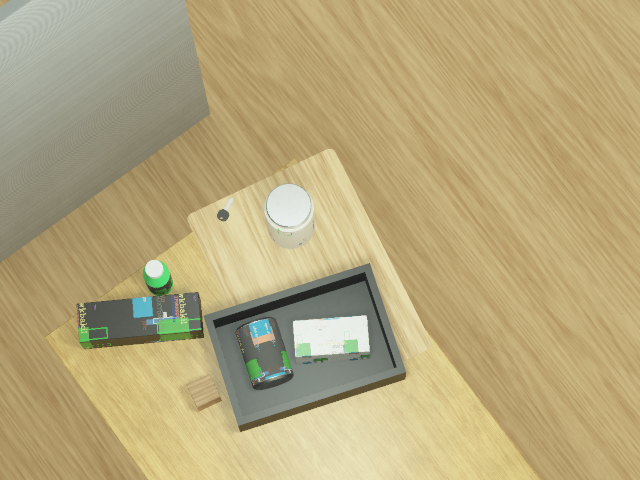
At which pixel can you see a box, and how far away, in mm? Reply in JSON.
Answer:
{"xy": [331, 339], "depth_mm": 3854}

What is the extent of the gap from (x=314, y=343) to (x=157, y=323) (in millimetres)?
272

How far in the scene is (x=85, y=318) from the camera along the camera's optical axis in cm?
387.9

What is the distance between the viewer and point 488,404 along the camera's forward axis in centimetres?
459.3

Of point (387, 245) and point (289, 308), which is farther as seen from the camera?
point (387, 245)

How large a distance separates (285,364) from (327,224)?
278mm

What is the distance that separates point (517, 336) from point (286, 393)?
853 mm

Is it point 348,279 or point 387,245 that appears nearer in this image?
point 348,279

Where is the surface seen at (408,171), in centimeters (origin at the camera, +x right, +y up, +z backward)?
(18.4, 14.3, -470.8)

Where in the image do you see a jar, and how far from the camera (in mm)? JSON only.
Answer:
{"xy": [290, 216], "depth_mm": 3828}

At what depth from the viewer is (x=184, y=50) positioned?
4.28 m

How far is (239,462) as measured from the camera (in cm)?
388.7

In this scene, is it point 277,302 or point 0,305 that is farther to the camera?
point 0,305

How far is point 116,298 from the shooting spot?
3.96 m

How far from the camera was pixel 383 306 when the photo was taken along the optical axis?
386.9 centimetres

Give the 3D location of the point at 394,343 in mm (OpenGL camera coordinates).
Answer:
(127, -177, -3854)

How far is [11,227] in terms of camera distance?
14.845 ft

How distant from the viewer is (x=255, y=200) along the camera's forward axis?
3993 millimetres

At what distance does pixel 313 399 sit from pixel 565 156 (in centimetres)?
111.3
